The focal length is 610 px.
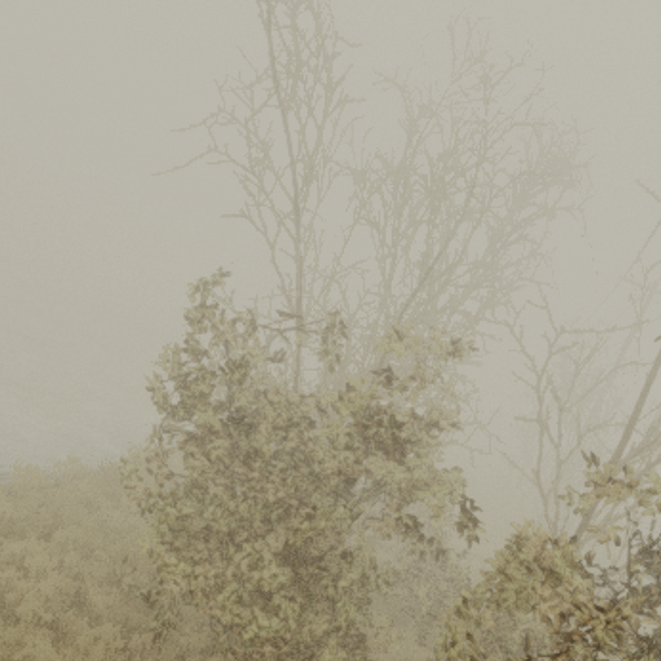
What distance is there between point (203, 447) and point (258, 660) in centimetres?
294

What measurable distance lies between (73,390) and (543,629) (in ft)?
62.1

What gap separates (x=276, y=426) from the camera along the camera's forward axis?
27.7ft

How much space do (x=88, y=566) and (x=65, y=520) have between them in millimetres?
907

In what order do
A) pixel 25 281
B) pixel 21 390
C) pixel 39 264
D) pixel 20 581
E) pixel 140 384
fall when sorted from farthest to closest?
pixel 39 264 > pixel 25 281 > pixel 140 384 > pixel 21 390 > pixel 20 581

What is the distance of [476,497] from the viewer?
26.9 meters

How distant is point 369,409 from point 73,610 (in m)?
5.31

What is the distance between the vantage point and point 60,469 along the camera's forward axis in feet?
43.6

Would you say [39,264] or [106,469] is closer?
[106,469]

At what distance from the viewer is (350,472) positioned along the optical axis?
295 inches

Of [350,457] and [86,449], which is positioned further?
[86,449]

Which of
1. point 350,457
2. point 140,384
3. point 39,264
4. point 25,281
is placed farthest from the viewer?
point 39,264

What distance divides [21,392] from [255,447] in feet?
49.8

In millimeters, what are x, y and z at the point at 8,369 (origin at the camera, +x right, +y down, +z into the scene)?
(-10987, 1574, 21839)

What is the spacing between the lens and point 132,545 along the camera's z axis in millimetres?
10556

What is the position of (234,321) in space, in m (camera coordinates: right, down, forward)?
(-1.24, -0.03, 8.22)

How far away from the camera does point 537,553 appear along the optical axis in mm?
5450

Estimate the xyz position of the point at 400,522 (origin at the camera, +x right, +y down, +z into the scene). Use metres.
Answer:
(0.90, 2.47, 7.41)

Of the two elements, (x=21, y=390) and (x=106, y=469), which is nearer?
(x=106, y=469)

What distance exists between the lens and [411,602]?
13.2 meters
